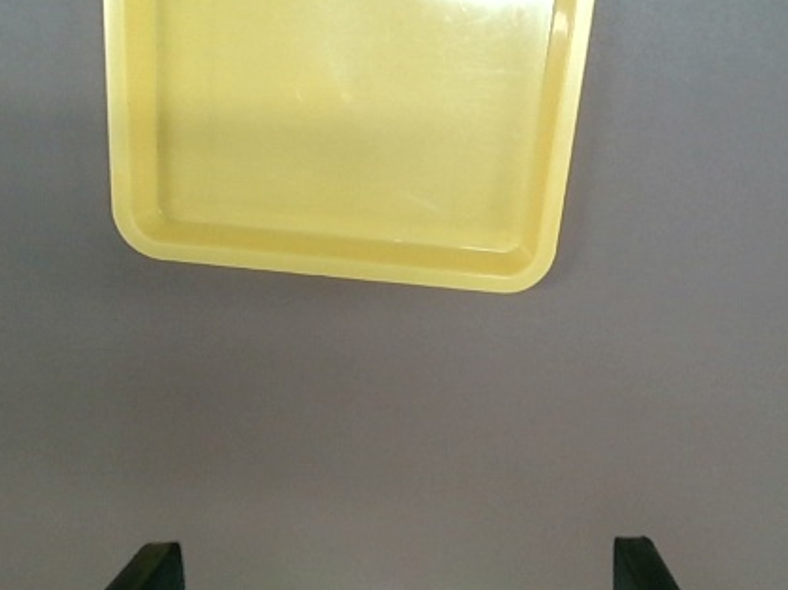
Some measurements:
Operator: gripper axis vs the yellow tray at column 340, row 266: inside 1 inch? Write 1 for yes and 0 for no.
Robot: 0
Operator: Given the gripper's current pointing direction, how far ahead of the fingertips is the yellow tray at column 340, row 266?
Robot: Still 39.8 centimetres.
